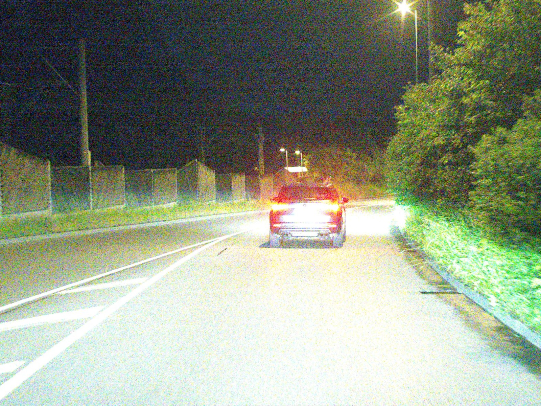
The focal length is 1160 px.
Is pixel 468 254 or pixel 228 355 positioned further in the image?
pixel 468 254

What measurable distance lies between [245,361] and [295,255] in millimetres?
15622

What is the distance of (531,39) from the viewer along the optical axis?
2058cm

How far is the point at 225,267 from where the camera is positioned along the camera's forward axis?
22.1 meters

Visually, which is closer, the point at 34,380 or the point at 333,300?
the point at 34,380

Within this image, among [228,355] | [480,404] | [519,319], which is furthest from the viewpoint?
[519,319]

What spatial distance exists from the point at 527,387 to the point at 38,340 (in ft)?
16.8

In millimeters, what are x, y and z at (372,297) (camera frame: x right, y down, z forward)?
(1447, 1324, 16412)

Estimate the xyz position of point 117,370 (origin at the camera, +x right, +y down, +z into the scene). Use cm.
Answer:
(-128, 139, 972)

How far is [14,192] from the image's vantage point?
32.9 meters

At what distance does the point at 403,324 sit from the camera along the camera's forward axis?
13.0 metres

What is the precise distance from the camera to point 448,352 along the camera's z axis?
10860mm

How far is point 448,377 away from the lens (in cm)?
939

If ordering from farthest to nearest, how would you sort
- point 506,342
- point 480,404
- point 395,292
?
point 395,292 → point 506,342 → point 480,404

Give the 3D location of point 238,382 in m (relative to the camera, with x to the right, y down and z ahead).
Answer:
(-0.25, 1.40, 9.14)

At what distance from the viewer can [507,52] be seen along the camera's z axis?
2056 centimetres

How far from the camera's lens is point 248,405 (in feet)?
27.1

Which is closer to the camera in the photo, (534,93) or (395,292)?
(395,292)

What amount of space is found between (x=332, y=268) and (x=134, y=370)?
1248 centimetres

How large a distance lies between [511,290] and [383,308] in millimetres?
2940

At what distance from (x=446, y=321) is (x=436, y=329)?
2.79 ft

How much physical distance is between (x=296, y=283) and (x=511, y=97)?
506cm

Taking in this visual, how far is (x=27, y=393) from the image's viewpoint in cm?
870
